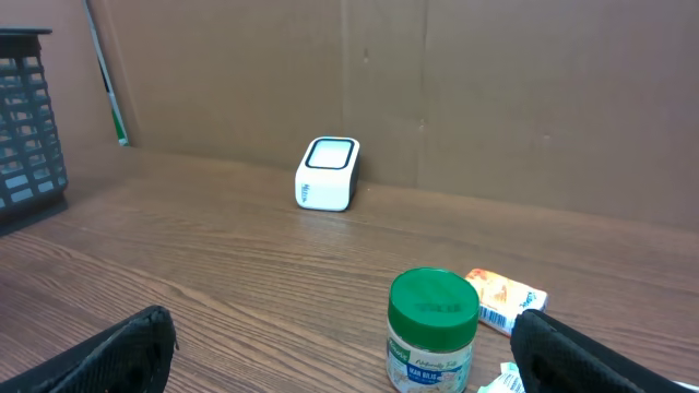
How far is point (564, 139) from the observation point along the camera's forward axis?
1.691 feet

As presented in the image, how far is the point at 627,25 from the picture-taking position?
1.446 ft

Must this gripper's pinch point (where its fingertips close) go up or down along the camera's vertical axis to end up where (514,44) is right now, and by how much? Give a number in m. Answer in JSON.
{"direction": "up", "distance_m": 0.248}

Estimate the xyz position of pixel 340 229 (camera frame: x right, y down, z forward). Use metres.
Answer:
(-0.009, 0.050, 0.514)

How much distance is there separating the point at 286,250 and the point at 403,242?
0.513 feet

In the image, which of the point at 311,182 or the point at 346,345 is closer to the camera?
the point at 346,345

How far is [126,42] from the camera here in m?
0.829

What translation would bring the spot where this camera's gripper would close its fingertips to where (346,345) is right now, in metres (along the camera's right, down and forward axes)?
(0.001, 0.103, 0.228)

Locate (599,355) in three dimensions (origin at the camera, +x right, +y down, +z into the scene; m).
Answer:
(0.048, 0.030, 0.067)

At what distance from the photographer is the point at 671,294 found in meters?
0.375

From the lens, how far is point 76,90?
0.905m

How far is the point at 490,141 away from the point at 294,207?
0.332m

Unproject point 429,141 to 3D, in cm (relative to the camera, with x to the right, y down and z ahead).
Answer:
(14.2, -9.1, 60.2)

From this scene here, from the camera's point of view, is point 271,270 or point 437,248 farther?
point 437,248

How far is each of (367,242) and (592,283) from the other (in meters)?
0.264

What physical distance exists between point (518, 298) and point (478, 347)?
0.062 metres

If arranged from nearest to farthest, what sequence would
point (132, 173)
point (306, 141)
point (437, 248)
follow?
point (437, 248), point (306, 141), point (132, 173)

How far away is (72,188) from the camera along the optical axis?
68.6cm

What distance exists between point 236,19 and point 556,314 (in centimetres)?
70.1

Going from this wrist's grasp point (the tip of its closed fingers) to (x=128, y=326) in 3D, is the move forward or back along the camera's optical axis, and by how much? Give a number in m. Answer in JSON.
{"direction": "back", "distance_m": 0.018}

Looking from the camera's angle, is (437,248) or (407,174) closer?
(437,248)

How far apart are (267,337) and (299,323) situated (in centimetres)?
3.4

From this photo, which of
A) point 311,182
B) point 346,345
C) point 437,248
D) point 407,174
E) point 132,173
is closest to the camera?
point 346,345

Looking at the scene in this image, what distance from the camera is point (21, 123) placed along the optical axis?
0.507 m

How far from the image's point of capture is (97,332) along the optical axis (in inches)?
13.55

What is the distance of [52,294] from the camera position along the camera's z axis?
15.64 inches

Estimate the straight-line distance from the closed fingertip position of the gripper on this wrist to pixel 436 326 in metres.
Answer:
0.162
